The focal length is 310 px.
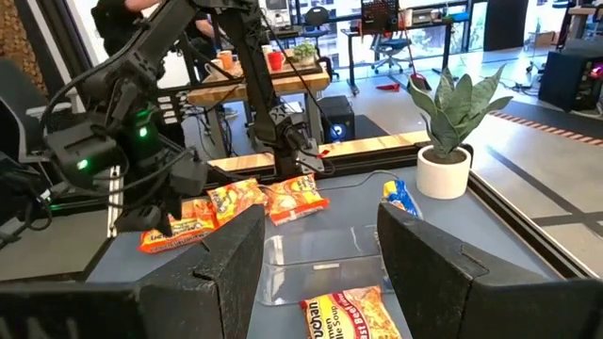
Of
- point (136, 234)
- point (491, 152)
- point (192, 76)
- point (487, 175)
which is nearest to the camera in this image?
point (136, 234)

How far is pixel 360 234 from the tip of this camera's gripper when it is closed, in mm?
445

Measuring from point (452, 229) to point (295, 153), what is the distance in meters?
0.351

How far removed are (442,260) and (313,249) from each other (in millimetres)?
464

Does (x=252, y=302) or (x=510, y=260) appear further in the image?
(x=510, y=260)

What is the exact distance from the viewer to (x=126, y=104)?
389 millimetres

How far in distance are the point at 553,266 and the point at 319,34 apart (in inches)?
145.01

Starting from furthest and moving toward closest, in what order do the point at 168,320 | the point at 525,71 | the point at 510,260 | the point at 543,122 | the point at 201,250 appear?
the point at 525,71, the point at 543,122, the point at 510,260, the point at 201,250, the point at 168,320

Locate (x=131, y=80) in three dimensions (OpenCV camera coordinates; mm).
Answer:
(-216, -113, 393)

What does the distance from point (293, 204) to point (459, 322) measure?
523mm

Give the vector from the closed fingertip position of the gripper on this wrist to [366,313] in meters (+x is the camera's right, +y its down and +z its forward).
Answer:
(0.069, 0.154, 0.252)

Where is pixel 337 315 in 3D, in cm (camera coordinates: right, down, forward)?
(4.6, 17.6, 36.4)

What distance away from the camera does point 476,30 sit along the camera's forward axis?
4.201 metres

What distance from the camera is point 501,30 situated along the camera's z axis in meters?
4.121

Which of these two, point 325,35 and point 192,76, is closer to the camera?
point 192,76

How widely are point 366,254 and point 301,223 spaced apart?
14.0 cm

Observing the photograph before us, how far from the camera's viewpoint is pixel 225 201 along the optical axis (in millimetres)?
610

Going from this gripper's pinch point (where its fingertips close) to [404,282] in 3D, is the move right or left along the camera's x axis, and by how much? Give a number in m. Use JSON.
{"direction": "right", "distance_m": 0.019}

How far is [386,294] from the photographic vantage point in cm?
42.1

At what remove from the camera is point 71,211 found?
726 millimetres

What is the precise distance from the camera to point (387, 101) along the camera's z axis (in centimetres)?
366.6

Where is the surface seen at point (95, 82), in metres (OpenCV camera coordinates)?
(-0.253, -0.106, 0.378)

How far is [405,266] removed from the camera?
3.35 inches

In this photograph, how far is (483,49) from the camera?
424.2 centimetres

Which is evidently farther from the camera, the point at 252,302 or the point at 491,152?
the point at 491,152

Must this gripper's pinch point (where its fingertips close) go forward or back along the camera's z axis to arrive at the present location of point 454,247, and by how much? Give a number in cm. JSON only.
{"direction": "back", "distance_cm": 3.7}

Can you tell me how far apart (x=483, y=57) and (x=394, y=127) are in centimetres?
244.0
